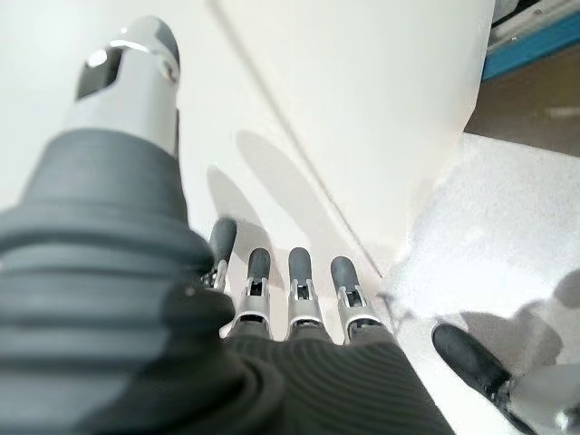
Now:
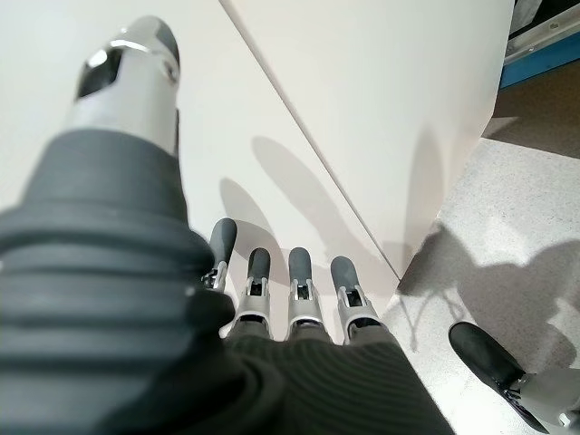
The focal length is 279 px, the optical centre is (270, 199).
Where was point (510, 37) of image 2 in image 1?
[493, 25]
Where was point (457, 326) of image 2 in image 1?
[440, 328]
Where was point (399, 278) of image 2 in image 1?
[382, 277]
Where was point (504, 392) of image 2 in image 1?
[491, 396]
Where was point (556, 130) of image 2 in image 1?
[538, 124]
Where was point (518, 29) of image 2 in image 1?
[502, 17]
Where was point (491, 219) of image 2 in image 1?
[474, 215]
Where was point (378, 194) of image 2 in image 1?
[359, 188]
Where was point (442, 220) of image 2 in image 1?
[425, 217]
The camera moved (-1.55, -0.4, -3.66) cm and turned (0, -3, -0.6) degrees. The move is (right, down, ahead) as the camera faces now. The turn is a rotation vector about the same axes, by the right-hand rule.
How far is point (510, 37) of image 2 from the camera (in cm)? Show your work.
Match in image 1: (493, 25)
Lens distortion: too large to triangulate
Depth ≈ 48.5 cm
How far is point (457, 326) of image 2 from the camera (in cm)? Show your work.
Match in image 1: (440, 328)
Lens distortion: small
Without the rotation = (440, 328) rotated by (0, 3, 0.6) degrees = (459, 334)
Disparity in y = 334 - 326 = 8 px, too small to triangulate
Depth ≈ 52.5 cm
